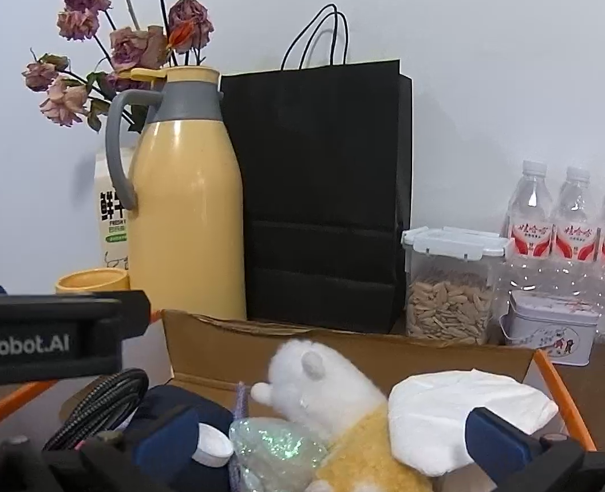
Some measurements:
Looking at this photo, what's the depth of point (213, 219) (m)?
0.454 m
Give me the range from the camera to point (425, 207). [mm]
579 mm
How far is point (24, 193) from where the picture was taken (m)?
0.922 m
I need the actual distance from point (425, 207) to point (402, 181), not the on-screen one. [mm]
101 mm
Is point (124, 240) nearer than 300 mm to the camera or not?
no
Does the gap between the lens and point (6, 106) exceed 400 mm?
yes
